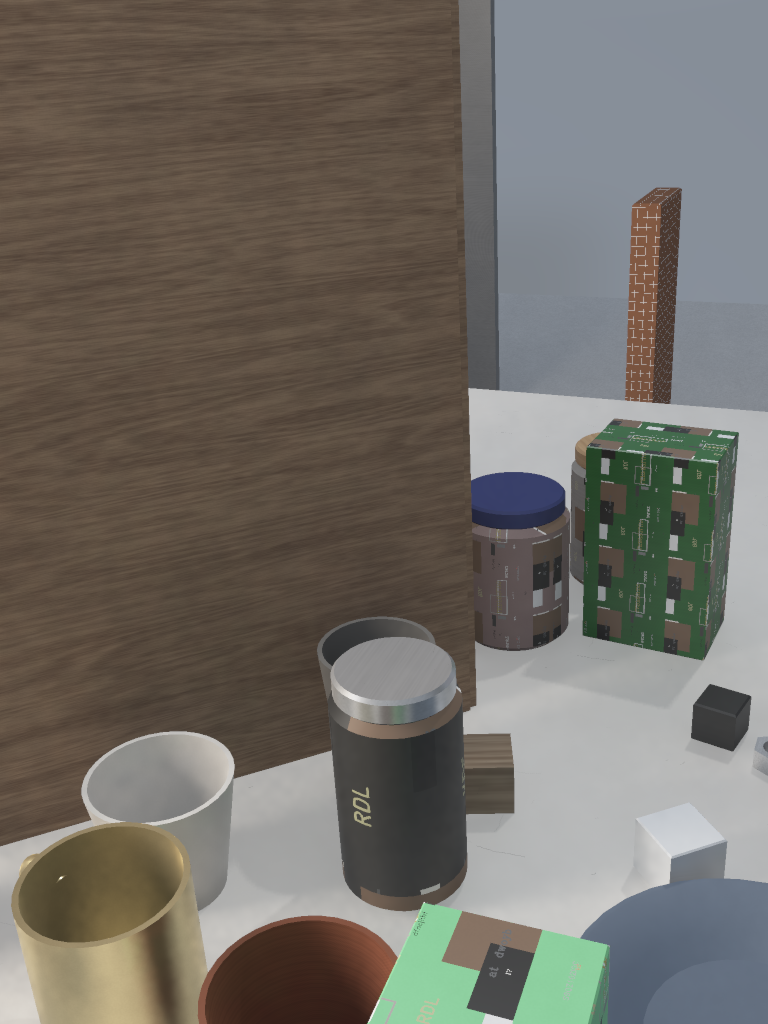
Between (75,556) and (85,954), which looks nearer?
(85,954)

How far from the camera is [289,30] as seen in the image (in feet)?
1.877

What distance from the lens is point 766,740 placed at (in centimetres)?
71.3

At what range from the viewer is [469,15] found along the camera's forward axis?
10.456 ft

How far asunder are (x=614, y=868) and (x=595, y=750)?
112mm

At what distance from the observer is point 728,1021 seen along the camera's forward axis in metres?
0.529

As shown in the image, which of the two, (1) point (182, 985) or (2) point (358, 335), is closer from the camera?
(1) point (182, 985)

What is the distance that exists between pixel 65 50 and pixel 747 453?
884 millimetres

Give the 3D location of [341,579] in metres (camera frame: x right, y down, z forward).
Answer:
(-0.027, 0.044, 0.705)

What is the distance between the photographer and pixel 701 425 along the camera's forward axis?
4.239 feet

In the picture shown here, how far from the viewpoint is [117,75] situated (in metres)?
0.549

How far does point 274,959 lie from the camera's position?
1.613 feet

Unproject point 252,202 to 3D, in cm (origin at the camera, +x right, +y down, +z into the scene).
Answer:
(-7.2, -16.9, 59.7)

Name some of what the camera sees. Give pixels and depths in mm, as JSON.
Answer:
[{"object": "jar", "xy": [399, 772], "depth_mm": 566}]

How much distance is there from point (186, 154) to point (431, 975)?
0.418 meters

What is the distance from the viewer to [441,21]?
600 millimetres

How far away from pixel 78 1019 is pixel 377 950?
0.432ft

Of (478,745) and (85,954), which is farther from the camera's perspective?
(478,745)
